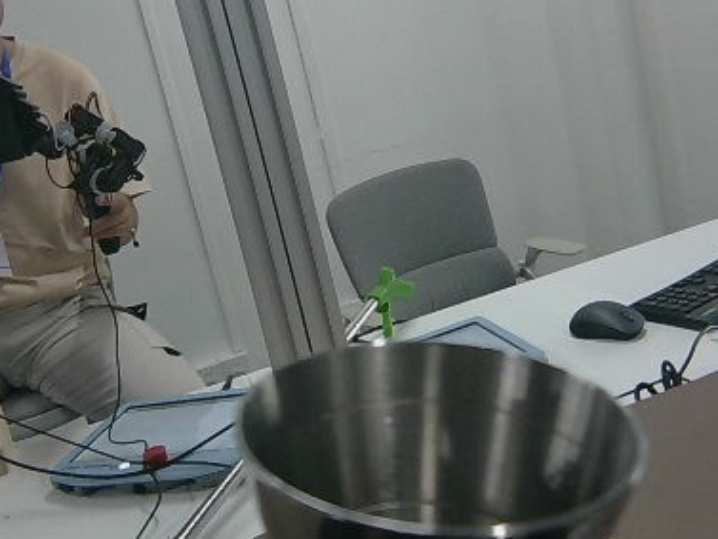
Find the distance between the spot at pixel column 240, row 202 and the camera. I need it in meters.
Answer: 0.659 m
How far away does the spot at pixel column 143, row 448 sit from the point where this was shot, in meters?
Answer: 1.159 m
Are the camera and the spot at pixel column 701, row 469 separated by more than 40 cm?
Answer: yes
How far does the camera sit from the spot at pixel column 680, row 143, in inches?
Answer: 100.7 in
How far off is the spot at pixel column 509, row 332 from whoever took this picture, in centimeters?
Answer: 135.1 cm
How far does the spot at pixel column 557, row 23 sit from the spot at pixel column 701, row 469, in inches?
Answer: 94.2 in
